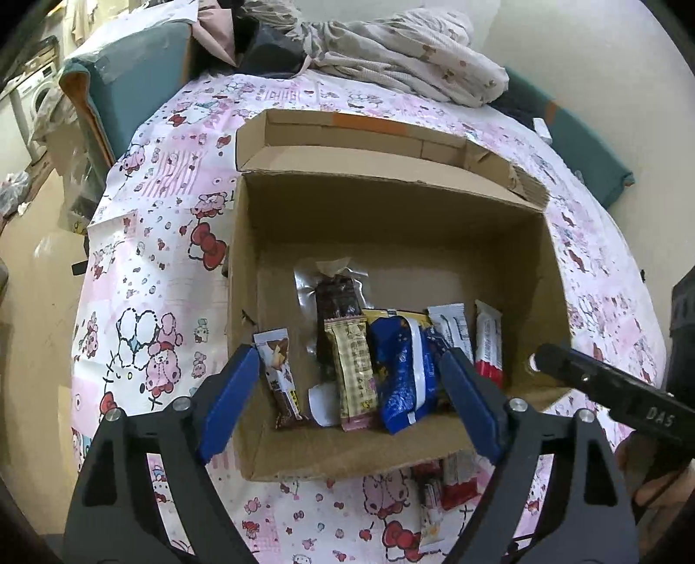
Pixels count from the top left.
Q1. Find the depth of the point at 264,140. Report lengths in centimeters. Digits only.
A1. 28.1

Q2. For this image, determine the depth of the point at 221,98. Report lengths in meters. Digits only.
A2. 0.453

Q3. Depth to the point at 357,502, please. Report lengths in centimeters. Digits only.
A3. 17.3

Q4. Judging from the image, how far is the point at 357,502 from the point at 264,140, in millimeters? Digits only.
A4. 394

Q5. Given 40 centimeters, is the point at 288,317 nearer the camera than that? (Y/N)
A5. Y

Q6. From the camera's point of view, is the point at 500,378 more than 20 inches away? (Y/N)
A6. N

